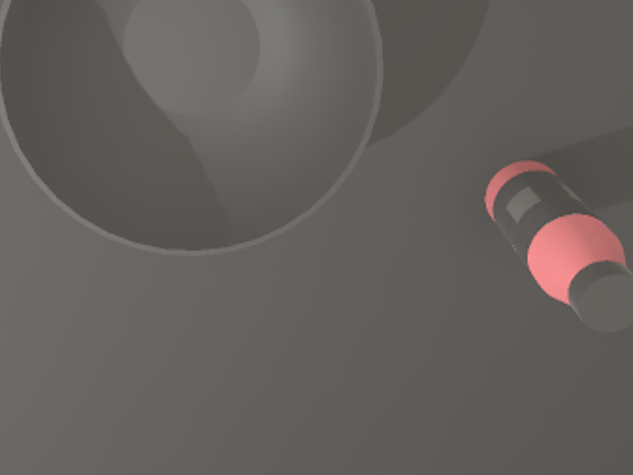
d(the surface at column 95, row 447, the bowl @ column 187, row 65) = 0.268 m
nearer the camera, the bowl @ column 187, row 65 or the surface at column 95, row 447 = The bowl @ column 187, row 65
the bottle @ column 566, row 245/the surface at column 492, row 255 farther from lens = The surface at column 492, row 255
greater camera distance (the surface at column 147, row 93, the surface at column 394, row 302) = The surface at column 394, row 302
the surface at column 217, row 338 observed depth = 0.541 m
depth to the surface at column 272, row 308 = 0.536 m
the surface at column 611, row 140 range from camera = 0.511 m
